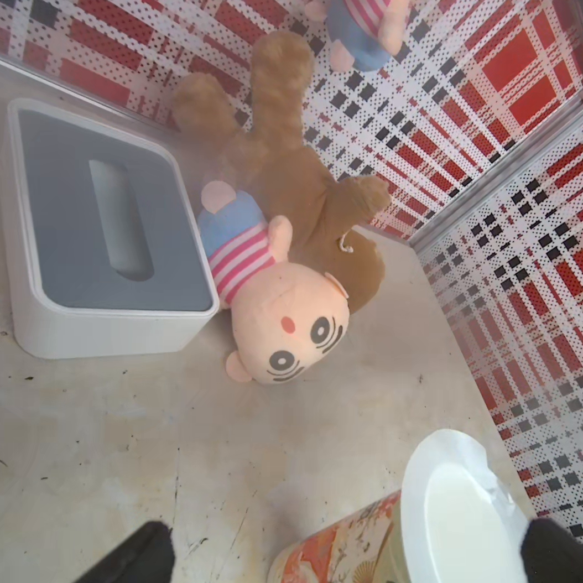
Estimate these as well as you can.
**Starting from the current fingertip position, how should the arm move in the gripper frame to reach the brown plush at (265, 160)? [mm] Answer in a sentence.**
81 mm left, 60 mm up and 339 mm forward to get there.

